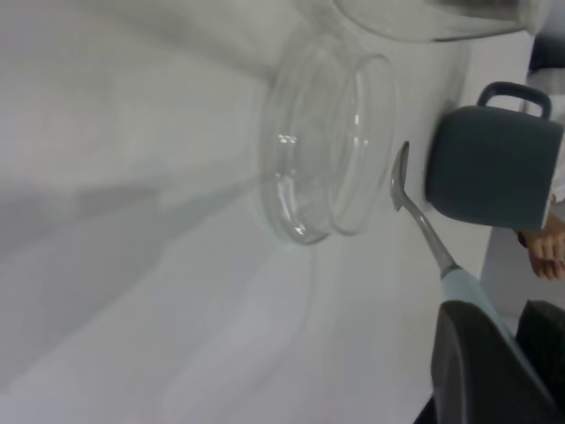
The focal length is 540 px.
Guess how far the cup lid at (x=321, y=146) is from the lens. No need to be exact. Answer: 25 centimetres
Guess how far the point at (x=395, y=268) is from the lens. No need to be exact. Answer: 41 centimetres
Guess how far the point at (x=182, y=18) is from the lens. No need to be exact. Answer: 15 centimetres
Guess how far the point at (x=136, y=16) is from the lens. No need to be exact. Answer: 14 centimetres
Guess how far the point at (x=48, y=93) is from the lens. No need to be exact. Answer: 12 centimetres
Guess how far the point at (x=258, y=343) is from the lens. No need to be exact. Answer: 23 centimetres
